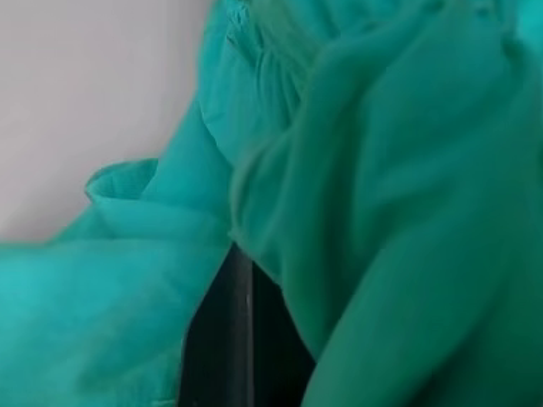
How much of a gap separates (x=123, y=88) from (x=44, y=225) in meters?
0.07

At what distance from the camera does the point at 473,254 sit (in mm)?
76

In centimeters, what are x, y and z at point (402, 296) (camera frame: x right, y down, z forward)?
(1.7, 1.2, 7.3)

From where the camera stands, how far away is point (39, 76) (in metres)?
0.25

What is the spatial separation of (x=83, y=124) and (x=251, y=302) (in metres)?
0.20

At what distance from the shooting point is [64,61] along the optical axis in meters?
0.25

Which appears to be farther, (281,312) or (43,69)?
(43,69)

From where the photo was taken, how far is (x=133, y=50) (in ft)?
0.83

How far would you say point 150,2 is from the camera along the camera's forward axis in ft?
0.84

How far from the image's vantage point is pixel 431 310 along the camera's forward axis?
73mm

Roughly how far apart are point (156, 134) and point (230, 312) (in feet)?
0.59

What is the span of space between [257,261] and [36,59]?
0.731 ft

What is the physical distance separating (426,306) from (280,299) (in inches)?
0.74

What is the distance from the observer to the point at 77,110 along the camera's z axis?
24.6cm

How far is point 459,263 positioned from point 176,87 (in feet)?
0.63

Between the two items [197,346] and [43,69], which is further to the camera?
[43,69]

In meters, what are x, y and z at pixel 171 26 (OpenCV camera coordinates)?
(-0.046, -0.081, 0.254)

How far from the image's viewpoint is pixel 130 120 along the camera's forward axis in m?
0.24

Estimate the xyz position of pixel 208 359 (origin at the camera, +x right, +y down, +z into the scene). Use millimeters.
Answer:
(-8, 18, 68)

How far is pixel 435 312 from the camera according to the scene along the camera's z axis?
7.3 cm
